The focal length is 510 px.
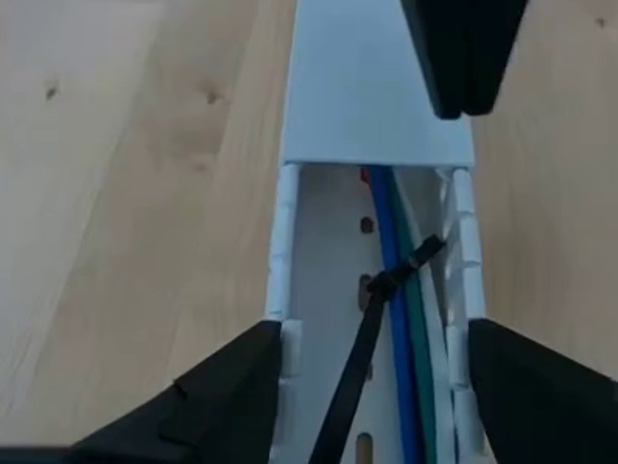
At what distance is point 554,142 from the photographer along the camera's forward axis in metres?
0.189

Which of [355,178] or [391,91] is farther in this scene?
[355,178]

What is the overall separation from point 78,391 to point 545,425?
13.6 cm

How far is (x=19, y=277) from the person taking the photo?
17.8cm

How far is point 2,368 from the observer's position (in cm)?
16.1

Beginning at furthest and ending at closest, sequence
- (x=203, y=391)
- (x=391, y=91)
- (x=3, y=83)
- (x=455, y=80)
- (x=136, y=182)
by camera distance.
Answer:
1. (x=3, y=83)
2. (x=136, y=182)
3. (x=391, y=91)
4. (x=455, y=80)
5. (x=203, y=391)

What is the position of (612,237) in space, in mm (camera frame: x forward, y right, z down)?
(167, 104, 2)

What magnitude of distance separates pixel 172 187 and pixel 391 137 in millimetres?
93

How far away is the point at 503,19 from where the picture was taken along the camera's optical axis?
8.5cm

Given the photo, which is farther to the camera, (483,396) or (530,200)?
(530,200)

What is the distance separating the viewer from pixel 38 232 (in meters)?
0.186

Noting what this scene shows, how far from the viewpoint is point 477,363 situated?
0.320ft

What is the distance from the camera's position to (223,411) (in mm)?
66

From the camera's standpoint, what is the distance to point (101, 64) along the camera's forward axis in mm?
226

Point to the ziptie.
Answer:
[355, 380]

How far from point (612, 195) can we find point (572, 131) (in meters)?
0.031

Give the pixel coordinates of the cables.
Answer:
(402, 355)

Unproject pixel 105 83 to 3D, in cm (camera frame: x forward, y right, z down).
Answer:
(22.1, -8.6, -6.3)

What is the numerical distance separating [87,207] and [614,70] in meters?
0.217
